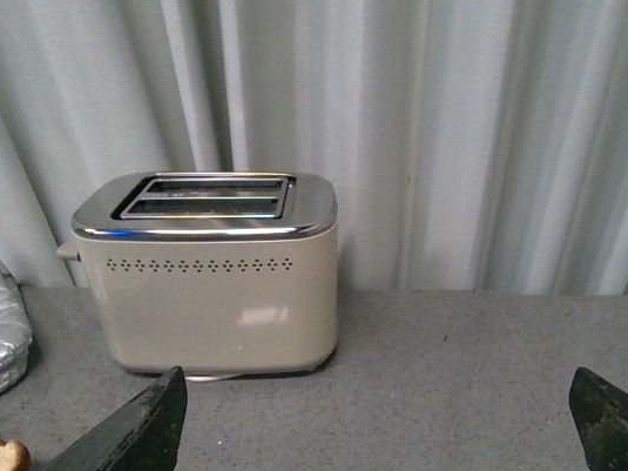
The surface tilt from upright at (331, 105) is 4°.
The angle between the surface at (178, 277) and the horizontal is 87°.
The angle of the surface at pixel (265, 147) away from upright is 2°.
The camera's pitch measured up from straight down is 65°.
